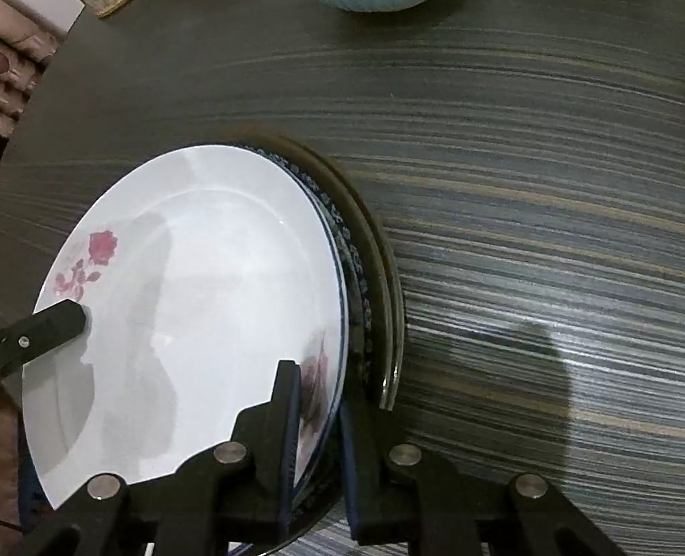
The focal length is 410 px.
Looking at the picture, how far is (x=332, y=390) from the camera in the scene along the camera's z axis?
4.43 inches

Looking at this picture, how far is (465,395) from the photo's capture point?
0.142 m

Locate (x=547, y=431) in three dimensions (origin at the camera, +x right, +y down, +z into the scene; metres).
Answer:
(0.074, 0.055, 0.127)

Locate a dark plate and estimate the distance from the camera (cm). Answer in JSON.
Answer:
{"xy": [381, 256], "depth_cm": 13.9}

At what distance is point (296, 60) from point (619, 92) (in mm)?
172

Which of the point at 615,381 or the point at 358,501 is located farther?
the point at 615,381

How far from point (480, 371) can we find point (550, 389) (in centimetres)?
2.8

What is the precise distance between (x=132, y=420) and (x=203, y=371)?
0.151 ft

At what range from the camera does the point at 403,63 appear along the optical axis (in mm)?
184

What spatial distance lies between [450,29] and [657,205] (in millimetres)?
132

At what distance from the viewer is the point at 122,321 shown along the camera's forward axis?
0.176 metres

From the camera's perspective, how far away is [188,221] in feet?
0.558

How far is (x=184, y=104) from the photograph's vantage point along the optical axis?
9.38 inches

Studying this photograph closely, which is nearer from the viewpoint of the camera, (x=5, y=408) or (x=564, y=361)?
(x=564, y=361)

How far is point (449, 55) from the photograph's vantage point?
17.6 cm

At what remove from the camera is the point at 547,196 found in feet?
0.480

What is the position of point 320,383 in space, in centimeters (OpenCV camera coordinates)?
(-0.6, 3.2, 12.0)
